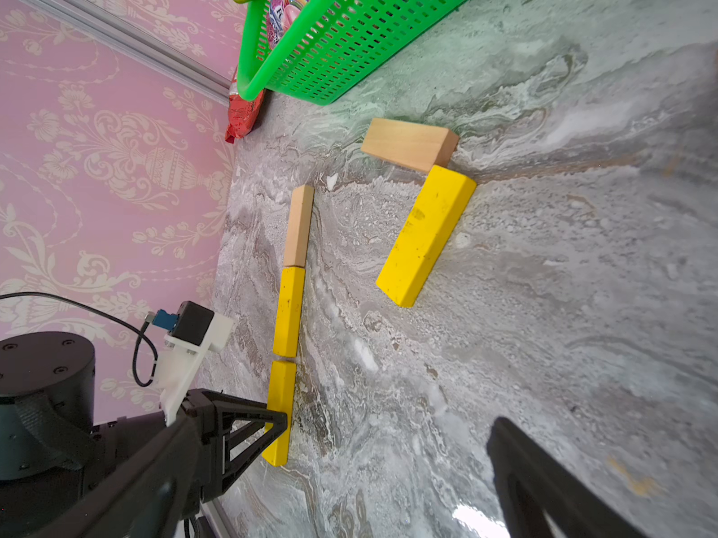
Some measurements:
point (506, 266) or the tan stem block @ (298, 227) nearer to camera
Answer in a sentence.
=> I'd say point (506, 266).
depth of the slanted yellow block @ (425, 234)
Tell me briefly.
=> 21 cm from the camera.
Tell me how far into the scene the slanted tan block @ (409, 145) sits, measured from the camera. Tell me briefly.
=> Roughly 23 cm.
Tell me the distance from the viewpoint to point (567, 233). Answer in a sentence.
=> That's 16 cm.
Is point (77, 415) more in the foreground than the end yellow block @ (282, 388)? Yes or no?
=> yes
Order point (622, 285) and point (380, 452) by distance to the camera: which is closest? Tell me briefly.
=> Point (622, 285), I think.
